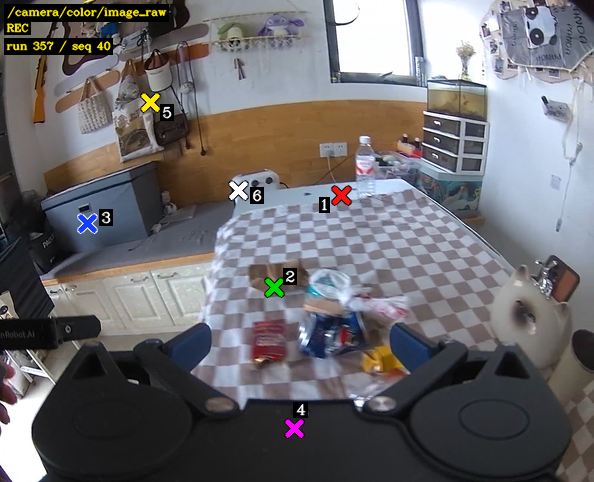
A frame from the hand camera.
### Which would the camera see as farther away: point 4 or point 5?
point 5

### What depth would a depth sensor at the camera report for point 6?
~1.219 meters

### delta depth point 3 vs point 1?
~0.225 meters

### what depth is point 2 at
~0.510 meters

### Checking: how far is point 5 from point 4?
~1.691 meters

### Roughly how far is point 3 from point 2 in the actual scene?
~1.359 meters

